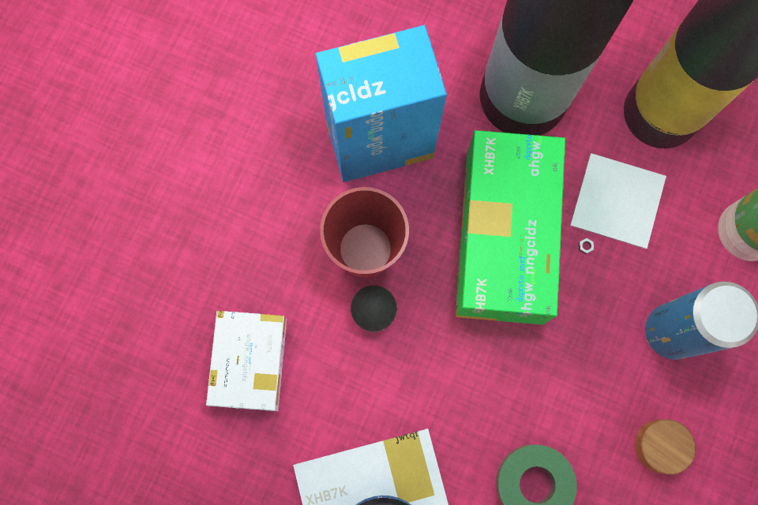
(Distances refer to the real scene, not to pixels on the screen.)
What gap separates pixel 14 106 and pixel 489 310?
1.663ft

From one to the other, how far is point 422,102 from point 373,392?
10.97 inches

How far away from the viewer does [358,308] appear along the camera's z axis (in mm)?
783

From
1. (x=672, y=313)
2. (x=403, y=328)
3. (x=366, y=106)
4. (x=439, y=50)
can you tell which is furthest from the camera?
(x=439, y=50)

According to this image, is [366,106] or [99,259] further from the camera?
[99,259]

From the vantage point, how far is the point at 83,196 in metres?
0.84

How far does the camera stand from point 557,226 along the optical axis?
76.7 centimetres

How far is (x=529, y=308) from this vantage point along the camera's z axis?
0.75 metres

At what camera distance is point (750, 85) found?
0.87 m

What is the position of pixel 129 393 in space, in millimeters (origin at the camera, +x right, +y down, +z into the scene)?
(-230, 130, 804)

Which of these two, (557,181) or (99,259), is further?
(99,259)

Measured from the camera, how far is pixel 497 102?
2.645 feet

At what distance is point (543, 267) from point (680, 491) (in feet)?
0.80

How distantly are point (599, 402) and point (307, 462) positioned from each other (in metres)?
0.27

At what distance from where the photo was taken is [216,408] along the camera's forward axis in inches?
31.57

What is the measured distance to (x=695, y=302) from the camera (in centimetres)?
69.2

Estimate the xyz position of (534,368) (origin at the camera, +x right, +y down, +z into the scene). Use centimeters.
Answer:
(14.5, 10.8, 81.0)

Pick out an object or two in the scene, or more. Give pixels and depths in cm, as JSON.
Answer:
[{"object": "cup", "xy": [364, 231], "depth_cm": 83.1}, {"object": "box", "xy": [382, 102], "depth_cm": 68.3}]
